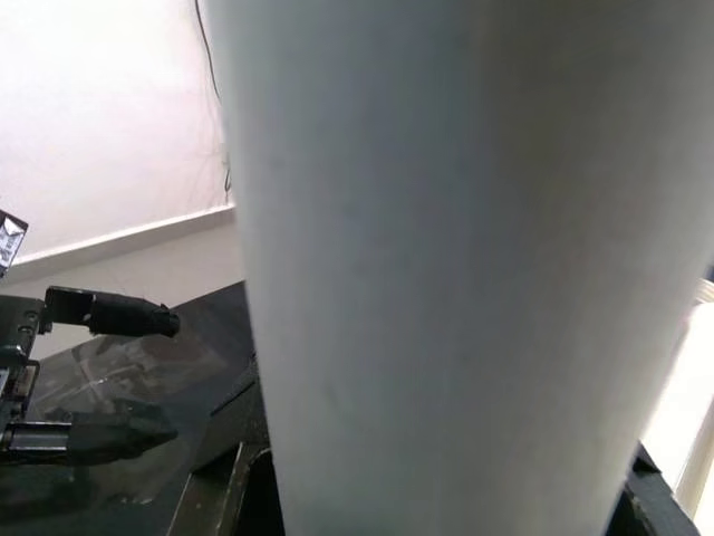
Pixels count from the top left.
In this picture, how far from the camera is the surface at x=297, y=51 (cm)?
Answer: 4.3
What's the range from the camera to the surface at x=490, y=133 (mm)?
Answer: 41
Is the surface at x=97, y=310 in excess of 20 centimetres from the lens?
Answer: Yes
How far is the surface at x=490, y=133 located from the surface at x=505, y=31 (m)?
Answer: 0.008
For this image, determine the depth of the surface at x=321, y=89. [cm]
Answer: 4.3
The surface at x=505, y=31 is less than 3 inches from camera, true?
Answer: Yes
